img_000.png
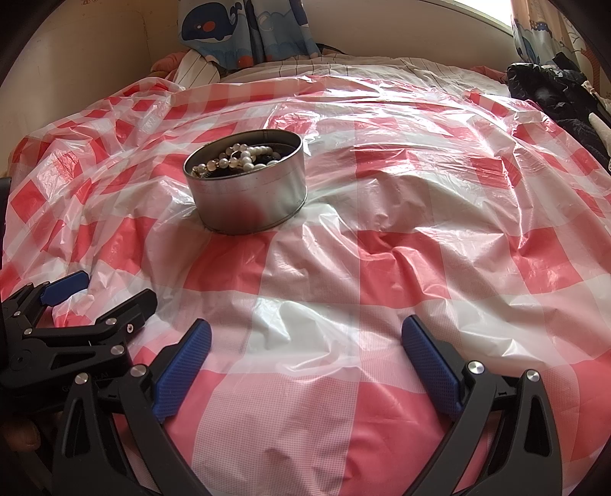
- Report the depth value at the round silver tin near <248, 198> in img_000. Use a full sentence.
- The round silver tin near <248, 198> in img_000 appears at a camera distance of 15.2 cm.
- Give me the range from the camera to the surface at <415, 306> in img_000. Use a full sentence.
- The camera depth at the surface at <415, 306> in img_000 is 11.1 cm.
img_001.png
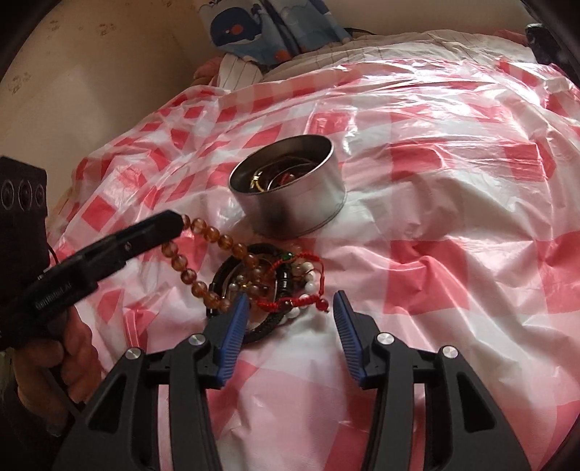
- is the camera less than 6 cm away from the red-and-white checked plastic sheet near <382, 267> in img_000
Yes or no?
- no
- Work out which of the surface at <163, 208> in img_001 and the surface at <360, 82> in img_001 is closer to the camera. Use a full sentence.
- Looking at the surface at <163, 208> in img_001 and the surface at <360, 82> in img_001, what sits nearer the lens is the surface at <163, 208> in img_001.
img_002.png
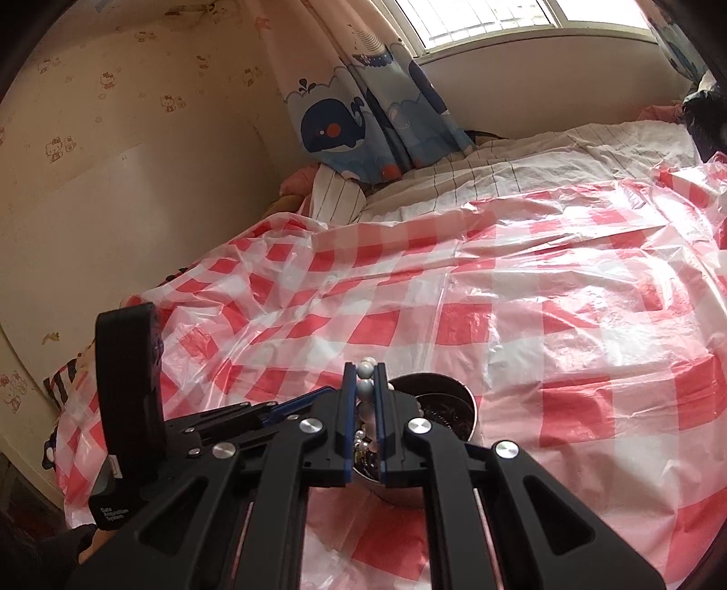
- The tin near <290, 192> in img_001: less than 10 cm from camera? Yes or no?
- no
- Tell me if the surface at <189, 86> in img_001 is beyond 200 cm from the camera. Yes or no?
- no
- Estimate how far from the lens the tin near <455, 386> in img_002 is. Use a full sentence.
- The tin near <455, 386> in img_002 has a depth from the camera of 19.5 cm.
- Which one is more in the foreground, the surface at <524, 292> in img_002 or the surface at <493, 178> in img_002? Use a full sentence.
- The nearer to the camera, of the surface at <524, 292> in img_002 and the surface at <493, 178> in img_002, is the surface at <524, 292> in img_002.
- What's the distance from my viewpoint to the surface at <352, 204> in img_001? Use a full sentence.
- The photo places the surface at <352, 204> in img_001 at a depth of 18.0 cm.
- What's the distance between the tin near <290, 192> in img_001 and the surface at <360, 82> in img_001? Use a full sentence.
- The actual distance between the tin near <290, 192> in img_001 and the surface at <360, 82> in img_001 is close to 38.8 cm.
